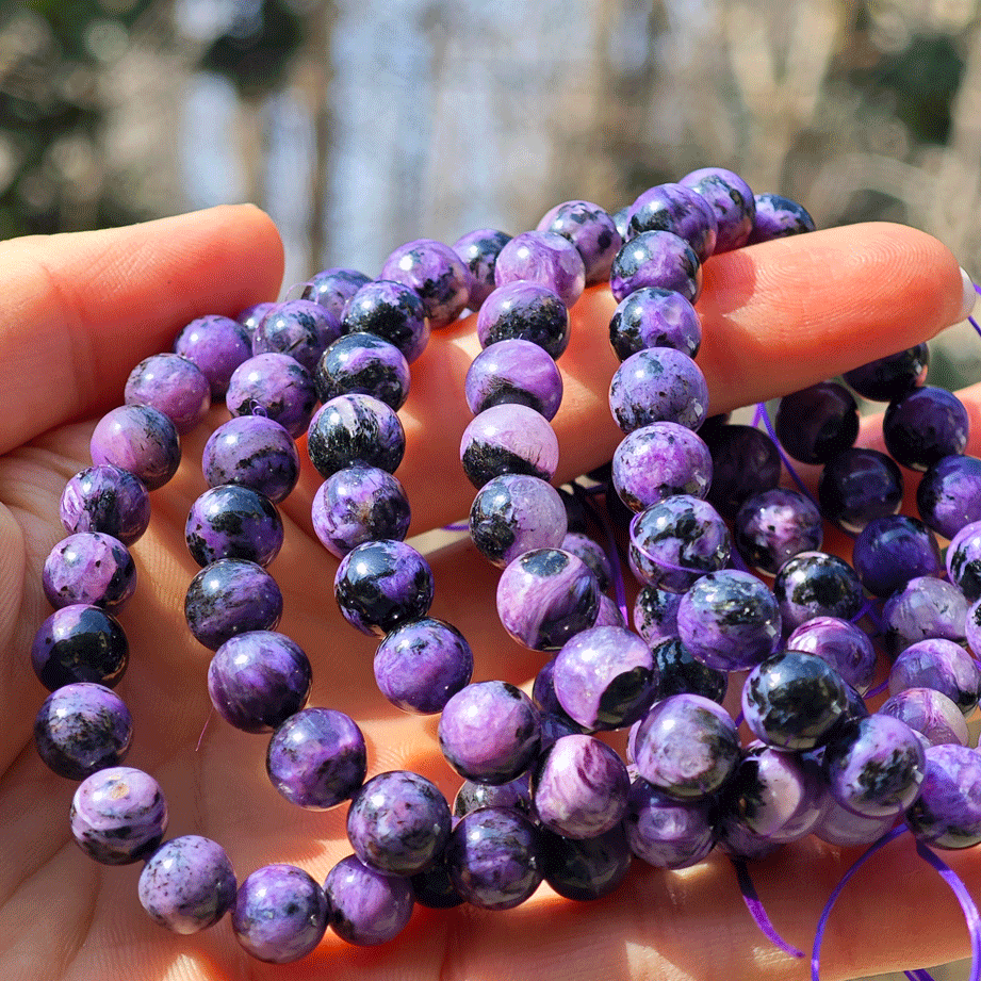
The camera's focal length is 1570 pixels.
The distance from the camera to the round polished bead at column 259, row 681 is 15 cm.
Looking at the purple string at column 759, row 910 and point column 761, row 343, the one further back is point column 761, row 343.
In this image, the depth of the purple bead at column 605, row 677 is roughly 15 cm.
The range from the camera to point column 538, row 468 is 16 cm.
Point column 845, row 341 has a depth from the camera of 19 cm.
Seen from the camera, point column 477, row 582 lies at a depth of 20 cm.
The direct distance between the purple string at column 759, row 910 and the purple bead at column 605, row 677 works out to 3 cm.
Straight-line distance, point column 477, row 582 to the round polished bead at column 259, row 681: 5 cm.
